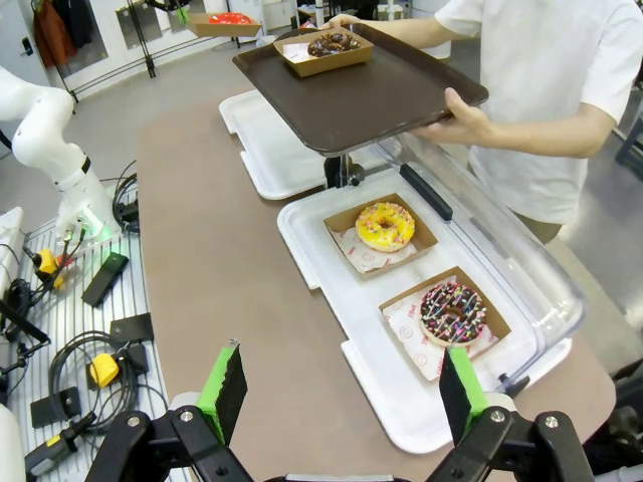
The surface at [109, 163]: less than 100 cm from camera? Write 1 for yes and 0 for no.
0
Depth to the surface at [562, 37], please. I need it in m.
0.439 m
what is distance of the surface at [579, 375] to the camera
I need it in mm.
419 mm
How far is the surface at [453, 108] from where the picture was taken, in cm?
44.9 cm
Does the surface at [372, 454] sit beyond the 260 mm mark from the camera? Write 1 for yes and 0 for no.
1
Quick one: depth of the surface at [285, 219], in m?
0.615 m
